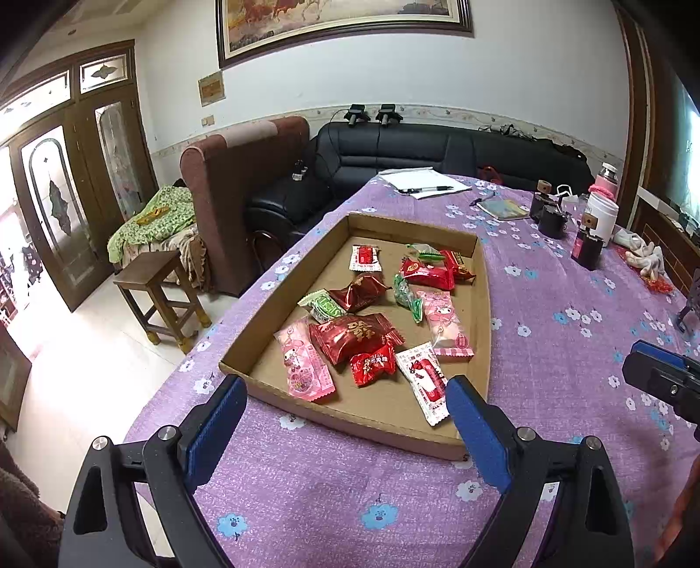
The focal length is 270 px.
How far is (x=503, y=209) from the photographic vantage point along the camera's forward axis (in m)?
0.496

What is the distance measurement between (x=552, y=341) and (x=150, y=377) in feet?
5.237

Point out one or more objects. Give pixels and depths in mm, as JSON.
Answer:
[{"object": "shallow cardboard tray", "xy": [481, 314], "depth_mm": 247}, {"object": "purple flowered tablecloth", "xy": [568, 306], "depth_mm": 275}, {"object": "big red packet", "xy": [354, 336], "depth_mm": 234}]

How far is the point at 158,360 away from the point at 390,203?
142.3 centimetres

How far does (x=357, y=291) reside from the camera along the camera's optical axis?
0.283 m

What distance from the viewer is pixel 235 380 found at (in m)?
0.102

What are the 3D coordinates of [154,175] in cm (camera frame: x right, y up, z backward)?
(-227.3, 149.2, -232.6)

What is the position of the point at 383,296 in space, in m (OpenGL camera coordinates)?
(0.042, 0.005, -0.305)

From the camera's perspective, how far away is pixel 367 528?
13.0cm

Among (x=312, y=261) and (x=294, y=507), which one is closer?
(x=294, y=507)

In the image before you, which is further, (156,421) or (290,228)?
(290,228)

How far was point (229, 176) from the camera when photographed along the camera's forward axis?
1140 millimetres

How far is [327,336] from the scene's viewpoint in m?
0.244

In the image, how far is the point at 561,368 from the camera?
20.9 cm

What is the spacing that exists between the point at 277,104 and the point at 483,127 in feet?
4.844

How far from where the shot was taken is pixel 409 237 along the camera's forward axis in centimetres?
38.6

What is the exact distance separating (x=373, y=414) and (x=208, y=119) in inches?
106.10

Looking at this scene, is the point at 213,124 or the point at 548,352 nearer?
the point at 548,352
